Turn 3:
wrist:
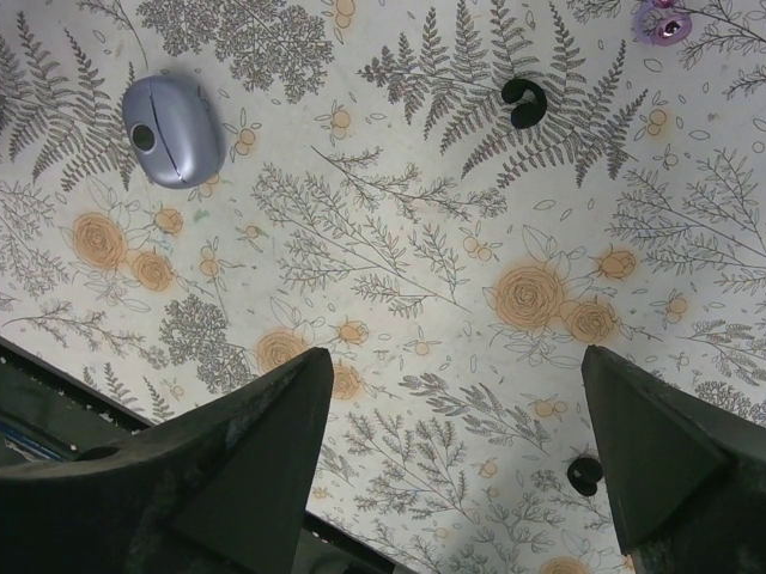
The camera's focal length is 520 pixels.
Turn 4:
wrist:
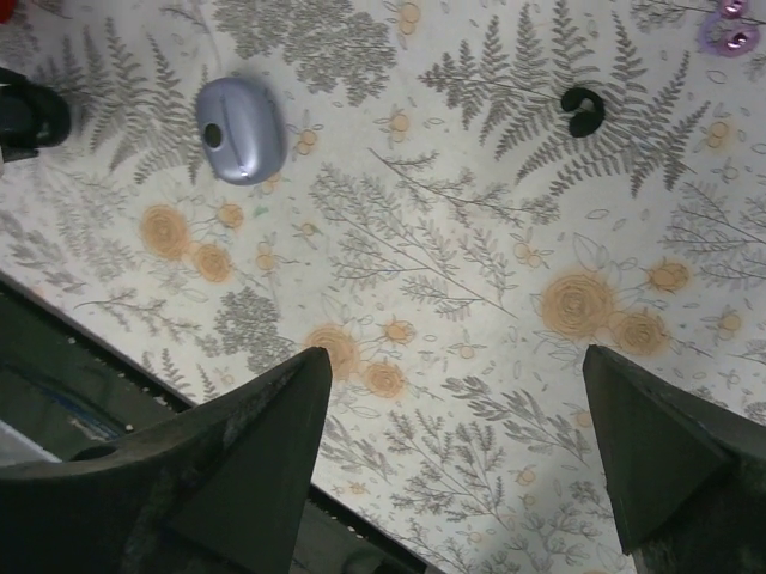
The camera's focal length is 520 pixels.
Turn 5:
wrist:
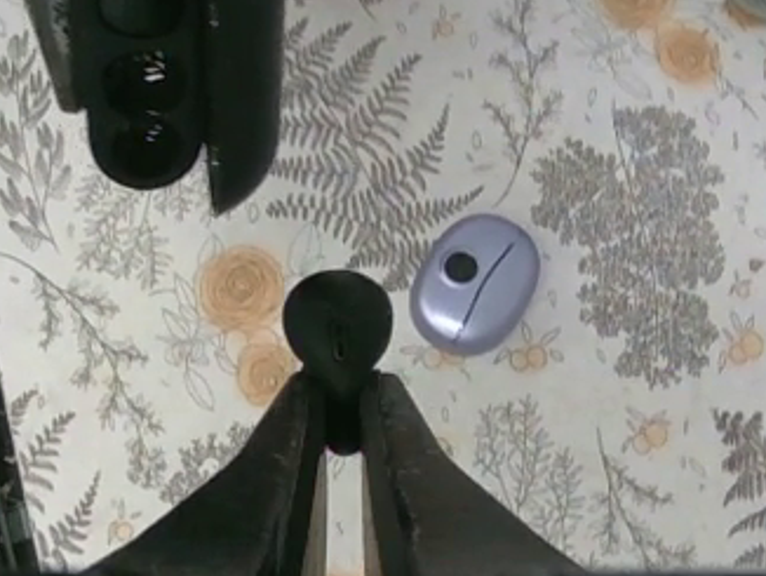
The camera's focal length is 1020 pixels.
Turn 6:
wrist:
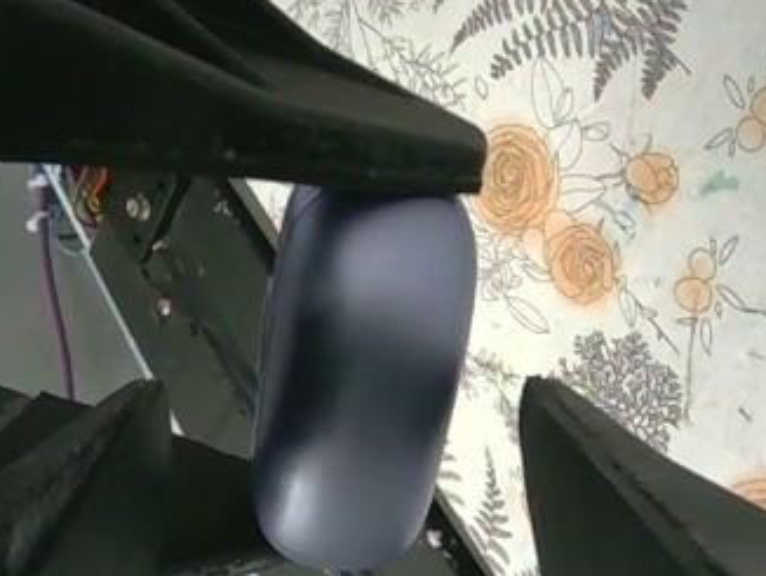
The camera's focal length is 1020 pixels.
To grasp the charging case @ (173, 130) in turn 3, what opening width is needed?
49 mm

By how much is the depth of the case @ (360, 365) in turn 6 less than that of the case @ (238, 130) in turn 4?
172 mm

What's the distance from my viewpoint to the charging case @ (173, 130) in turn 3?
289 mm

